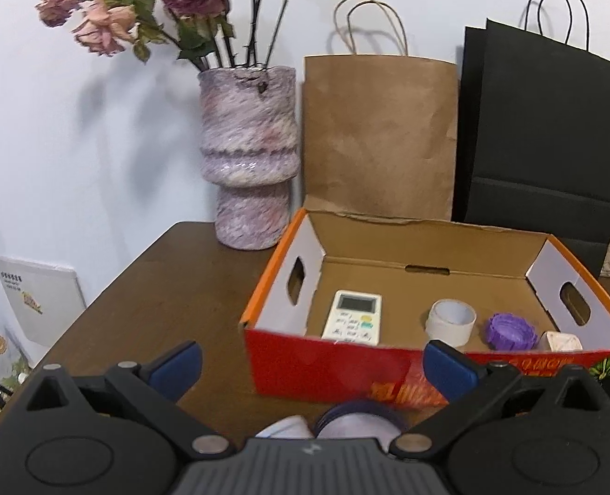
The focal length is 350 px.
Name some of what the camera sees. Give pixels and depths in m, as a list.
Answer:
- white tape roll (449,321): 0.316 m
- brown paper bag (380,133): 0.426 m
- purple ridged lid (511,330): 0.286 m
- white remote (353,316): 0.317 m
- black bag (543,133): 0.343 m

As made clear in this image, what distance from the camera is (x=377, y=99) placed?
41.4 cm

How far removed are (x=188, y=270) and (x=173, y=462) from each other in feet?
1.31

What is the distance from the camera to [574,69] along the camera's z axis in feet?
0.98

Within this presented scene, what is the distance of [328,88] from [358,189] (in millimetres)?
144

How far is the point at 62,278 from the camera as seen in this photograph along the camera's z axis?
0.72 m

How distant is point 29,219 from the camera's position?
0.68 meters

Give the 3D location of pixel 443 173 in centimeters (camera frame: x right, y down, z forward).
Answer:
(18.2, -9.9, 42.6)

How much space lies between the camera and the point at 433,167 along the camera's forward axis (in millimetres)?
425

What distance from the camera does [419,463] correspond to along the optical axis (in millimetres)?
52

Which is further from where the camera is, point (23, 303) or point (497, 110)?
point (23, 303)

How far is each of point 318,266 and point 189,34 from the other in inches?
13.13

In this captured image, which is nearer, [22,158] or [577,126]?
[577,126]

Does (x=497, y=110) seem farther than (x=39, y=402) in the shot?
Yes

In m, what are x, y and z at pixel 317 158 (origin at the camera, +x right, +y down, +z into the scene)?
(0.017, -0.124, 0.471)

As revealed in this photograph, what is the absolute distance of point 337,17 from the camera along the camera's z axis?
41.9 centimetres

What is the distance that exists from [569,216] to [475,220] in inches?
5.79

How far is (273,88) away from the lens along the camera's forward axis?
38.2 centimetres
